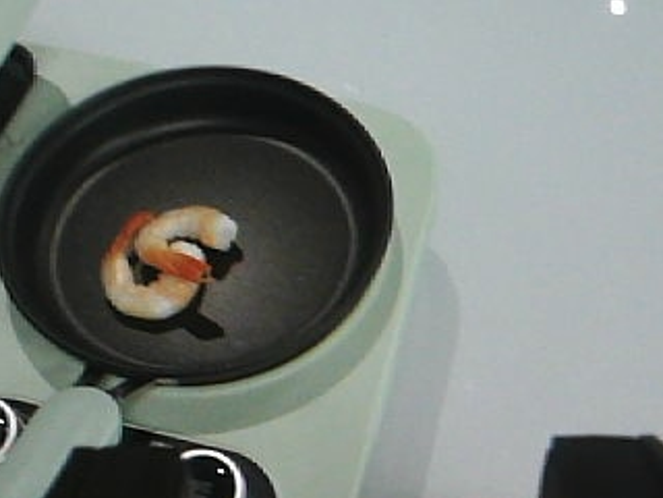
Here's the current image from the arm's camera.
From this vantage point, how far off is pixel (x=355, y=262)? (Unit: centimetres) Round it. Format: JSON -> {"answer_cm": 42}
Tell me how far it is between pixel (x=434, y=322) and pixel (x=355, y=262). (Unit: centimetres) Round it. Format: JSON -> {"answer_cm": 8}
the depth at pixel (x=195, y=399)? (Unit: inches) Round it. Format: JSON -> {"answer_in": 15}
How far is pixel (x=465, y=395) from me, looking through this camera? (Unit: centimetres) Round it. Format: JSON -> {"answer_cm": 46}
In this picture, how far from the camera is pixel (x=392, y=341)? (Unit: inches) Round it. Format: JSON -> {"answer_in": 16}
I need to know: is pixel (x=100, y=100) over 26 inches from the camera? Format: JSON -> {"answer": false}
